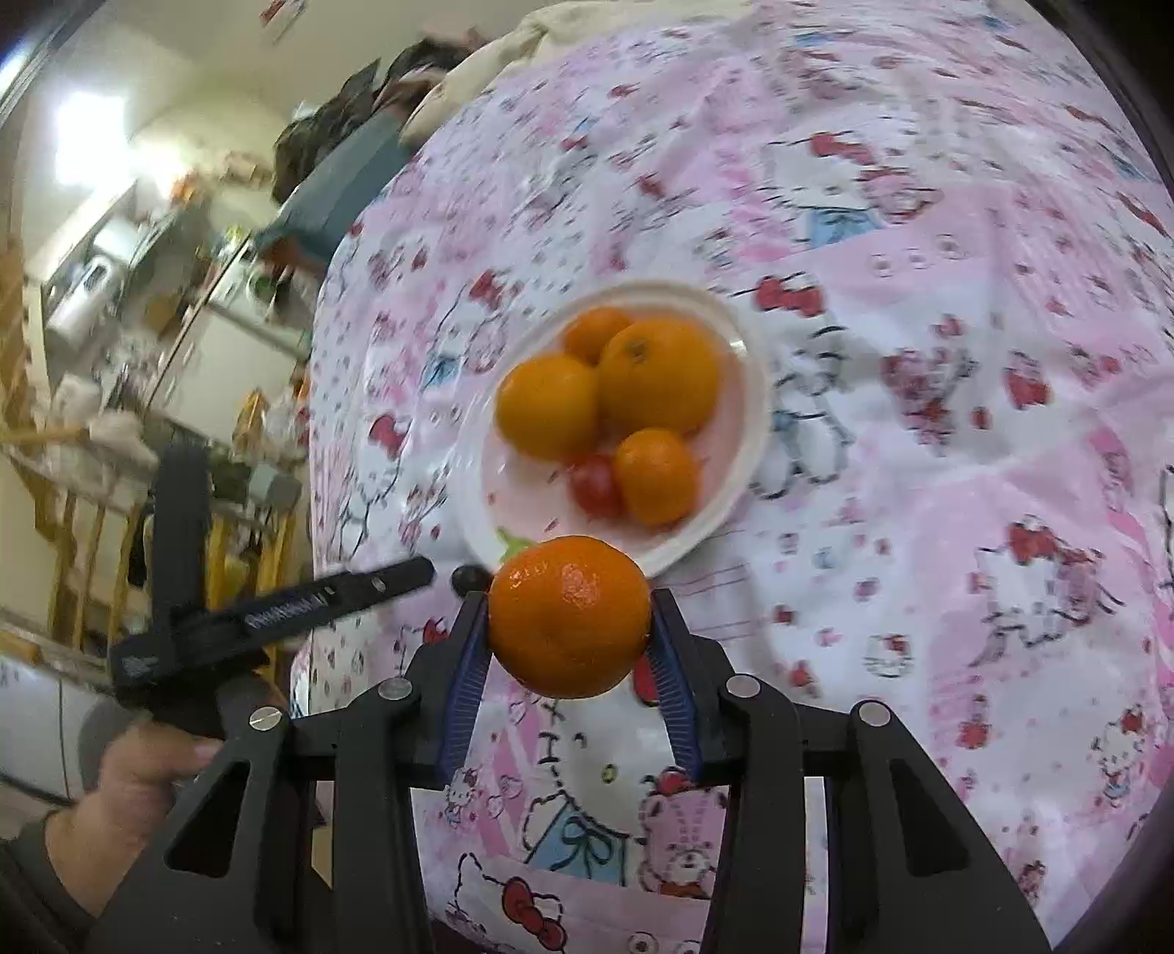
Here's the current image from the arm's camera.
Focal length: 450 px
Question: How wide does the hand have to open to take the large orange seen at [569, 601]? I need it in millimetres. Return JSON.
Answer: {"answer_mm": 40}

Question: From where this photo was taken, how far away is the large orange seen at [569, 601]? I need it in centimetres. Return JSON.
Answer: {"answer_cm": 10}

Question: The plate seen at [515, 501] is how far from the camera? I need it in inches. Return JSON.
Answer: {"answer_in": 11}

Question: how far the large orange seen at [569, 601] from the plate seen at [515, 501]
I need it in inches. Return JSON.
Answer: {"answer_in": 7}

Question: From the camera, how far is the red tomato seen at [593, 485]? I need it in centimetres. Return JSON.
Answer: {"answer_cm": 23}

